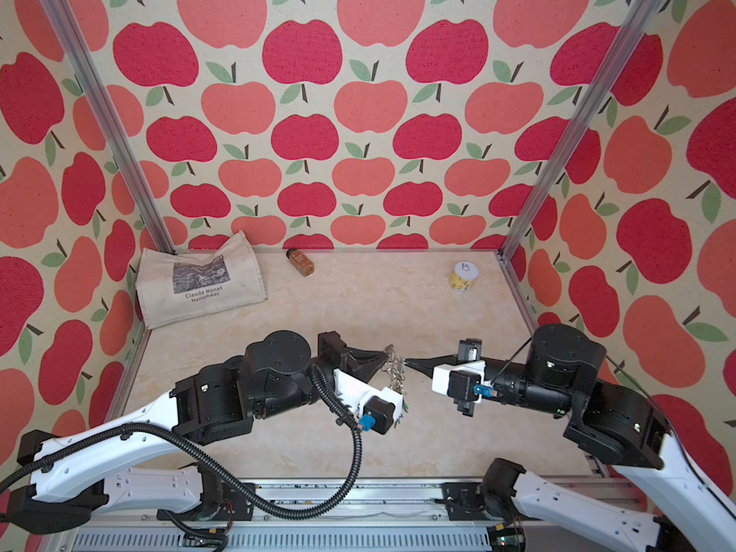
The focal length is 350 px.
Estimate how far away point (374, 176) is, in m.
1.074
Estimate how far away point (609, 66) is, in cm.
80.2
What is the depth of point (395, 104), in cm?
92.0
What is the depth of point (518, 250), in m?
1.220
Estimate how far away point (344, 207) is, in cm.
116.0
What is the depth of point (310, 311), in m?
1.077
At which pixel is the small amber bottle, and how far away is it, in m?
(300, 261), 1.161 m
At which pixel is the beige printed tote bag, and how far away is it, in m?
(172, 288), 1.033 m
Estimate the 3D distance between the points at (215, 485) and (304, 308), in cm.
55.2
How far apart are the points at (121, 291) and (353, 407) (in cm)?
83.5
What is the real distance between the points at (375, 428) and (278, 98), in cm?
83.2
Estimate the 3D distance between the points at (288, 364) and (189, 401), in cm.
13.2
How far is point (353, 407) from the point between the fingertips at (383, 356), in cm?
13.0
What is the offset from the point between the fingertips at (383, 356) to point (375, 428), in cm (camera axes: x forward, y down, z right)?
-12.8, 5.8, -3.3
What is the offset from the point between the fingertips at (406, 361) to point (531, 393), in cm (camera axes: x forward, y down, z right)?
-9.6, 1.9, 13.3
